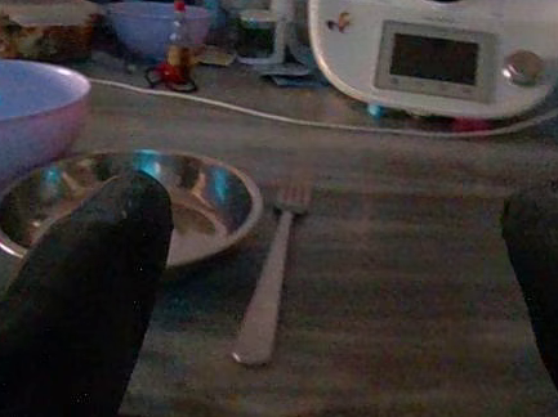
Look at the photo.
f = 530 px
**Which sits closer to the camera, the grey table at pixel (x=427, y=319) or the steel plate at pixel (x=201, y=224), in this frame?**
The grey table is the nearer one.

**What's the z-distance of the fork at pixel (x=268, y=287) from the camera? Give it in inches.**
About 10 inches from the camera.

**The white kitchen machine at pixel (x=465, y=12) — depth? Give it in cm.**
The depth is 56 centimetres.

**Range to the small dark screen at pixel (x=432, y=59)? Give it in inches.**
It's 21 inches away.

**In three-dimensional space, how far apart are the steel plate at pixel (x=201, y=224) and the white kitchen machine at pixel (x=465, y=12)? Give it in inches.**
Straight line: 16 inches.

